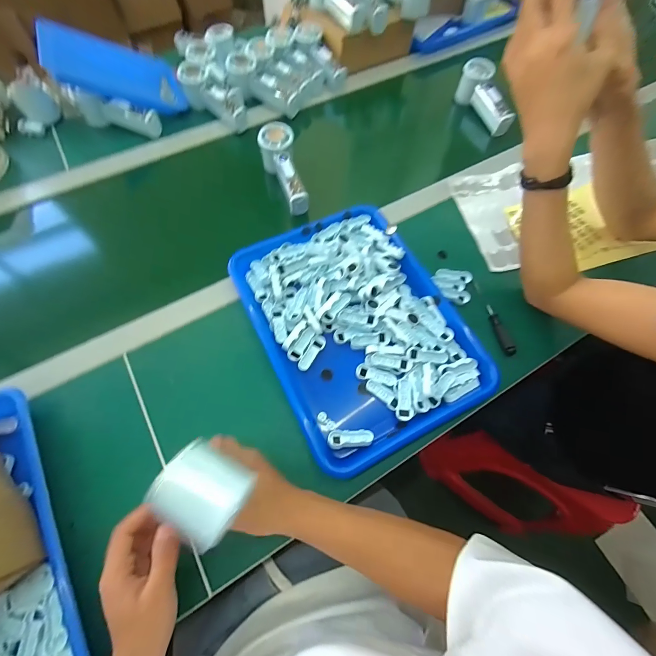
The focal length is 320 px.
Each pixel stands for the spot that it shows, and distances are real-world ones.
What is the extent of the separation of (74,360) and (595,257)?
757 mm

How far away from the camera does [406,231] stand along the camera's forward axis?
1.675 ft

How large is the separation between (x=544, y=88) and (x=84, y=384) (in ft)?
1.993

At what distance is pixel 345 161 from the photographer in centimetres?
133.5

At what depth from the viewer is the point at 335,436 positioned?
14.74 inches

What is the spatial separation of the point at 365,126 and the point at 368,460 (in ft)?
2.641

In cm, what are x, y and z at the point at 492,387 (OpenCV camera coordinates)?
(19.9, 7.1, 38.7)

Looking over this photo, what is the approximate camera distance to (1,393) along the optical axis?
0.371 m

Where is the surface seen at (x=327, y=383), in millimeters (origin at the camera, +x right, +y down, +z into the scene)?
(0, 72, 414)

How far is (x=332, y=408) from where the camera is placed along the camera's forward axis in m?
0.399

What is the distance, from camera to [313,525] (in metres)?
0.313

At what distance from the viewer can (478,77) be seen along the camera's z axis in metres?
0.606

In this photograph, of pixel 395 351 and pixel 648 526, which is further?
pixel 648 526

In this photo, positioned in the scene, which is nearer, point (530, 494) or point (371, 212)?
point (371, 212)

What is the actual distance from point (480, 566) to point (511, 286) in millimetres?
371

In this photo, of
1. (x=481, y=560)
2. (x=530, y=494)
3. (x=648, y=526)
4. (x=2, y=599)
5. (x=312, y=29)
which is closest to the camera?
(x=481, y=560)

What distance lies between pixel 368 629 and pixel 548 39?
597 millimetres

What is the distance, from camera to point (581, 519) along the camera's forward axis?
0.657 meters

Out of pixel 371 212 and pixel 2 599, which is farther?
pixel 371 212

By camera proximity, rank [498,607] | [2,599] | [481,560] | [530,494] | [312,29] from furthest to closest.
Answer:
[530,494] > [312,29] > [2,599] > [481,560] > [498,607]

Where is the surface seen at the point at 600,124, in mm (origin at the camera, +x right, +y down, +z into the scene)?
(326, -243, 382)

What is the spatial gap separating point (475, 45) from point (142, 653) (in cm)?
106.6

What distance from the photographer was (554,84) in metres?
0.302
